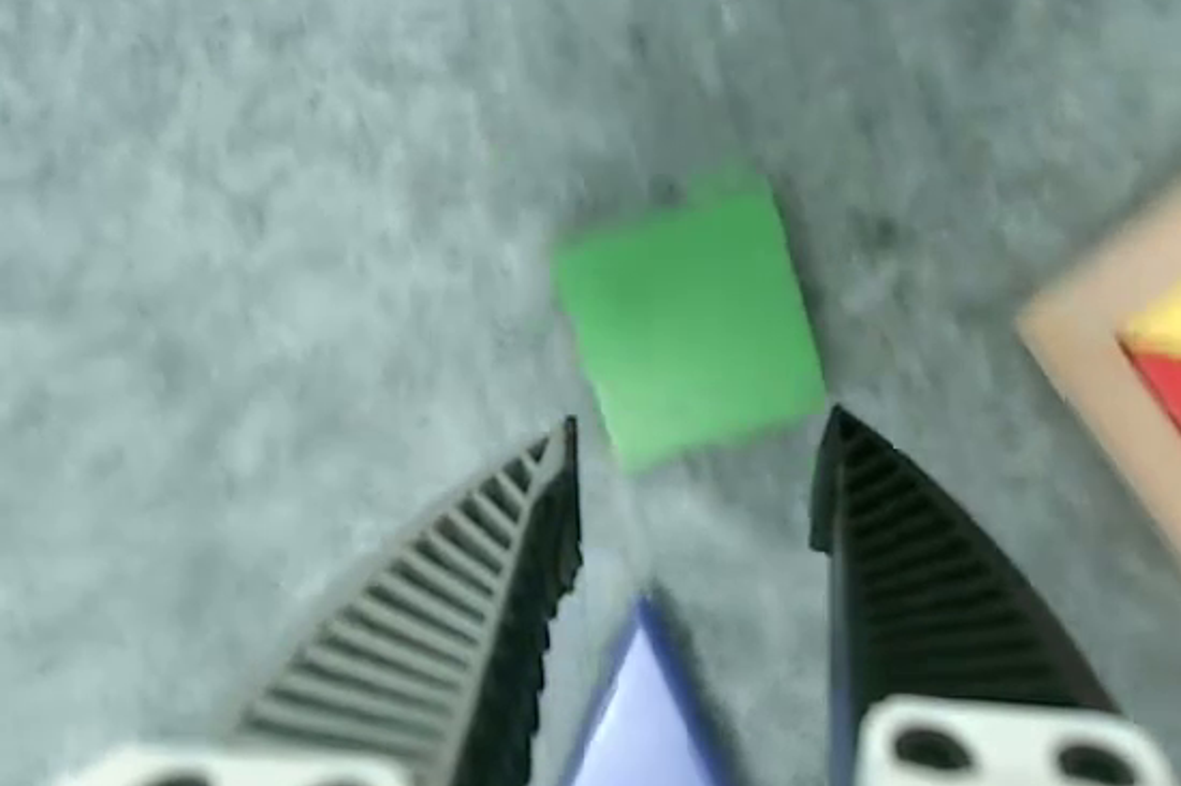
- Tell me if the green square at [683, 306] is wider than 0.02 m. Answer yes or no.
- yes
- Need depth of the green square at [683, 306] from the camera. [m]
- 0.167 m
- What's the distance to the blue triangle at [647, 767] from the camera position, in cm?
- 17.9 cm
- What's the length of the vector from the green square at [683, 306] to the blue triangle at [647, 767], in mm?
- 85 mm
